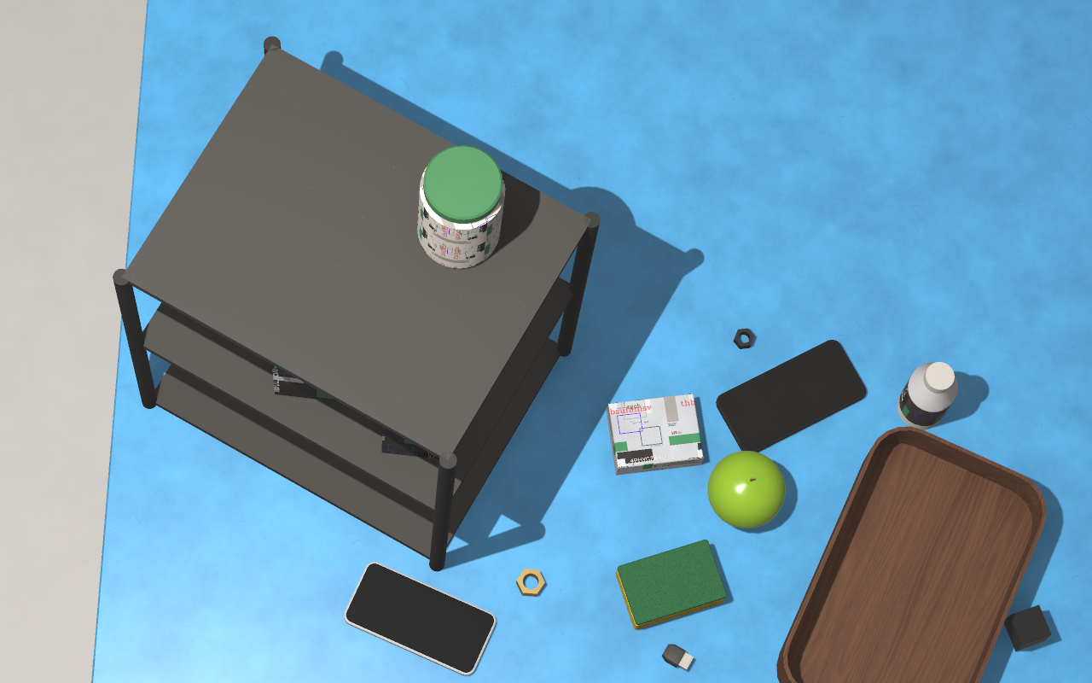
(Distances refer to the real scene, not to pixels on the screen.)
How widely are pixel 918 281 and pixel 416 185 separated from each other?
68.6 centimetres

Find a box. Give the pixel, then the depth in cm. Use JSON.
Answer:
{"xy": [654, 434], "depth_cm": 323.3}

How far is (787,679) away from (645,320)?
1.384 feet

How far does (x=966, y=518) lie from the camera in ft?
10.671

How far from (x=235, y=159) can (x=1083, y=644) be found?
103.5cm

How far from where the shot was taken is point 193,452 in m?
3.228

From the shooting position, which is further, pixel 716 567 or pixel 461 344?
pixel 716 567

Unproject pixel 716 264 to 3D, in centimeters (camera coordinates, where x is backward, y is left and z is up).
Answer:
(-332.5, -18.3, 8.3)

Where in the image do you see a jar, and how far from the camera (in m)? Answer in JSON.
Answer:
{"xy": [461, 207], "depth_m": 2.751}

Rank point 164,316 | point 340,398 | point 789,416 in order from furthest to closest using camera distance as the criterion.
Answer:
point 789,416
point 164,316
point 340,398

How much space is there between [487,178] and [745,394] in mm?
612

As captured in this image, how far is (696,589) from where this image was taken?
3185 millimetres

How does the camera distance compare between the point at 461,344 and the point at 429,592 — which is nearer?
the point at 461,344

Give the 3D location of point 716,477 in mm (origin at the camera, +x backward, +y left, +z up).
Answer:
(-3193, -176, -141)

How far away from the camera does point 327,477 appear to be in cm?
321.8

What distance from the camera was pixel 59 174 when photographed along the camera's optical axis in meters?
4.018

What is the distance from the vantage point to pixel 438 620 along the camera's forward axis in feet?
10.438

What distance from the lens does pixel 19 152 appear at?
4024 mm

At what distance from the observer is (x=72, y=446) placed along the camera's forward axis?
391.0 cm
